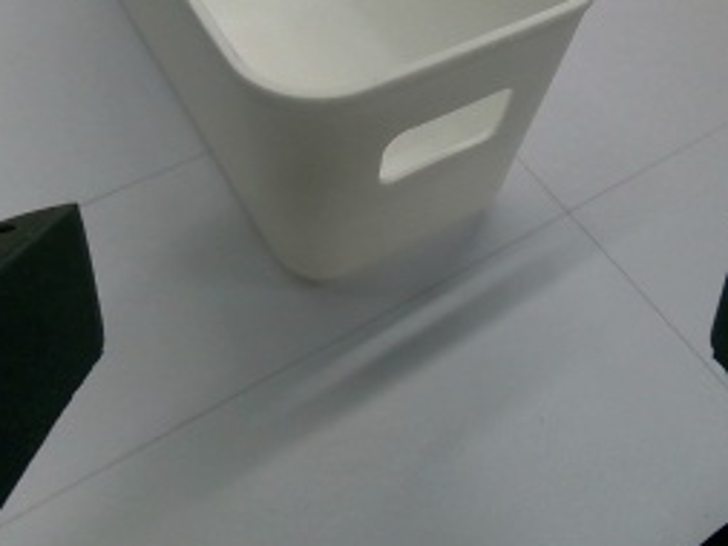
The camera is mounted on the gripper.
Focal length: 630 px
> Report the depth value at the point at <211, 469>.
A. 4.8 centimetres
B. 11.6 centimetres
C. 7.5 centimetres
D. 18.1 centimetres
D
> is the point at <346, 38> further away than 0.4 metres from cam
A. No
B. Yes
A
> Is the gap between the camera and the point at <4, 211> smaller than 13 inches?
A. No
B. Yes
B
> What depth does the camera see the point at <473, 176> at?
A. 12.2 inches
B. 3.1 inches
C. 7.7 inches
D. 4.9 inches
C
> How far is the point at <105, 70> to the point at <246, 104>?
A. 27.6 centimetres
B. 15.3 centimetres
B
